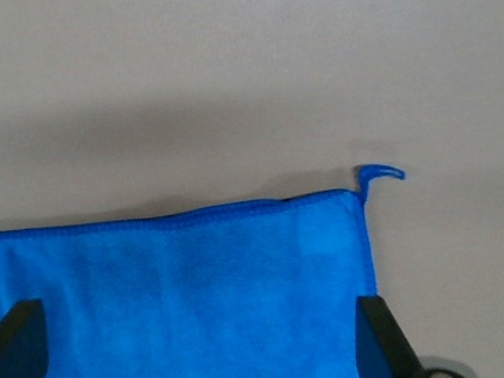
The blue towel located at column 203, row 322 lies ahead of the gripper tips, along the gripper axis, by 15 cm.
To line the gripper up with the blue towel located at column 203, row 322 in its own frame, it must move 8 cm down.
